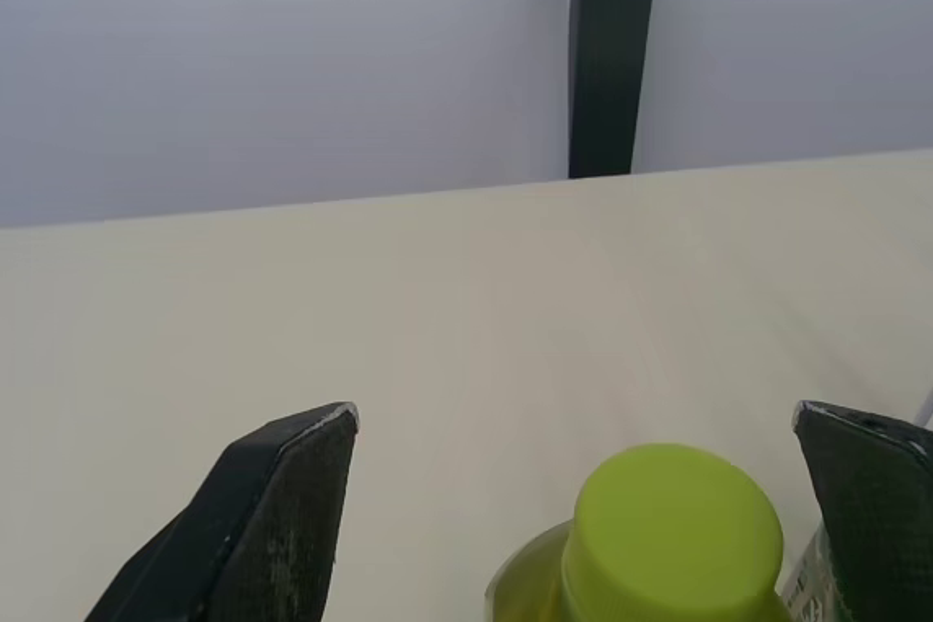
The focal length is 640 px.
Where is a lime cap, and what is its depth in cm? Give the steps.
Location: (672, 557)
Endpoints: (570, 535), (772, 587)
Size in pixels = sqrt((772 - 570)^2 + (587 - 535)^2) = 209 px
True size: about 2.7 cm
Distance = focal length * true size / size in pixels = 640 * 2.7 / 209 = 8.3 cm
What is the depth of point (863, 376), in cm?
33.6
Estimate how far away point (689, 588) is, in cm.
8.2
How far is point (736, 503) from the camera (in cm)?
8.9
